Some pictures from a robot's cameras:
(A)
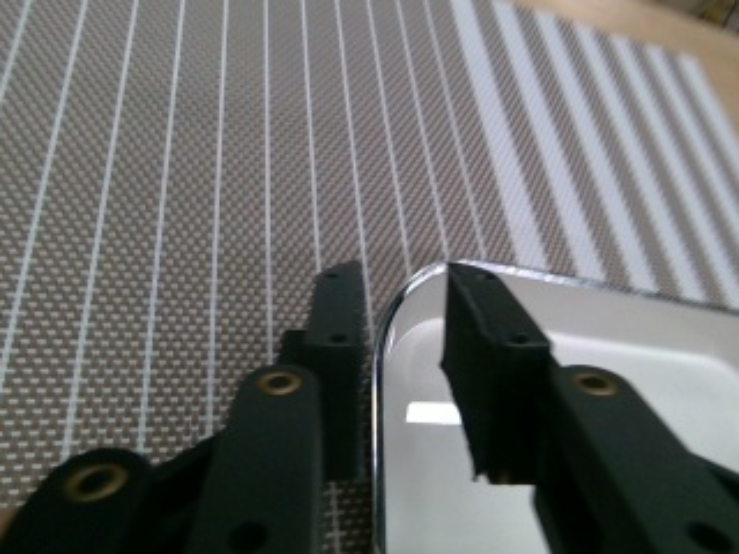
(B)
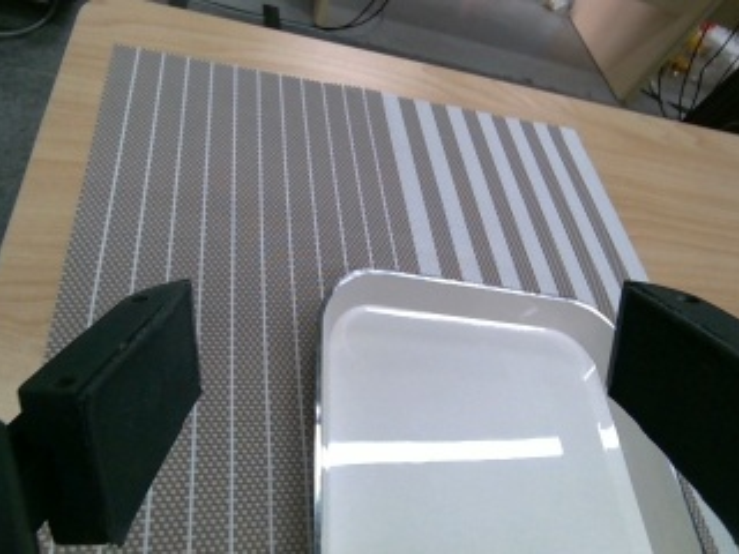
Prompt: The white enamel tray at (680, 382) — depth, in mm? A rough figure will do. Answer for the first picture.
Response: 154 mm

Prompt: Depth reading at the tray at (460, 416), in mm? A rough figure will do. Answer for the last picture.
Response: 206 mm

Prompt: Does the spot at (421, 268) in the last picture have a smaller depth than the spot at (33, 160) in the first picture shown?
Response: nope

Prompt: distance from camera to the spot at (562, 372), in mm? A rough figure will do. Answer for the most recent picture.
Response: 235 mm

